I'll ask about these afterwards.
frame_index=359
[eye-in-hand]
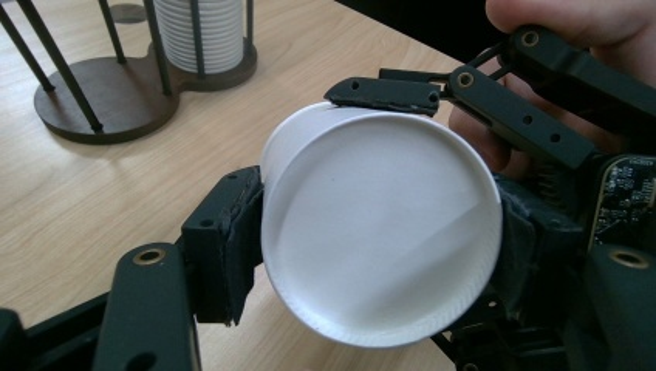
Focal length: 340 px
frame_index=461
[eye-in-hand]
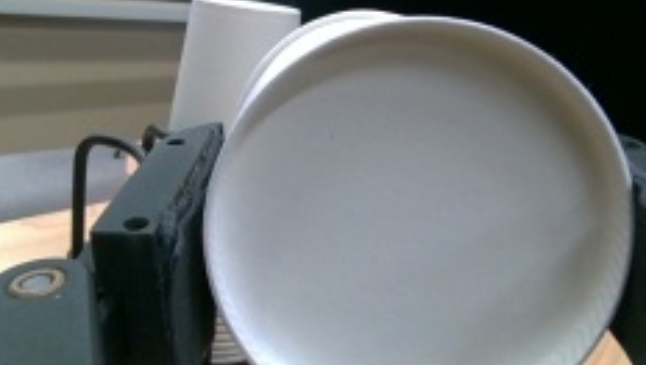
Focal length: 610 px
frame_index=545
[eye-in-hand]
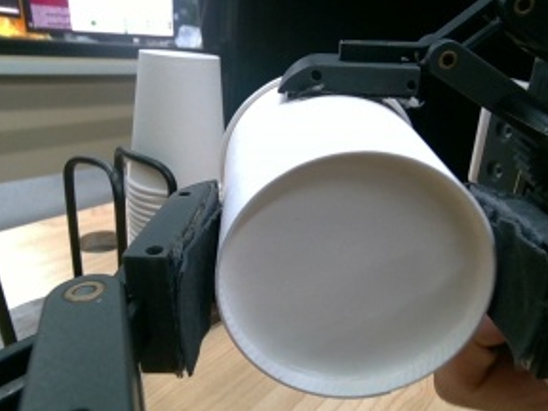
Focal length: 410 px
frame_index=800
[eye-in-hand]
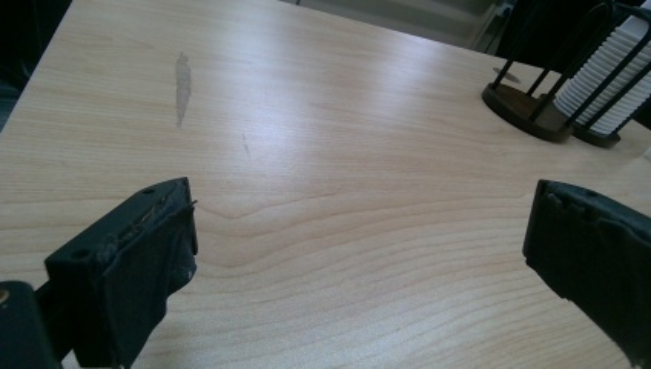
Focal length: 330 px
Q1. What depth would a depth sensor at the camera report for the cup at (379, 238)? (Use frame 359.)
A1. 3.3in.

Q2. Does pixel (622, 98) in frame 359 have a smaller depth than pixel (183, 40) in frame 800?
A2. Yes.

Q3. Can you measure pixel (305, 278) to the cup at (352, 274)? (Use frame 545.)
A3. 0.4in.

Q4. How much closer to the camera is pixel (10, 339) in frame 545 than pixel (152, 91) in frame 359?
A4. 2.5in.

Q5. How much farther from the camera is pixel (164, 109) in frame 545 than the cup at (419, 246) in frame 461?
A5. 7.3in.

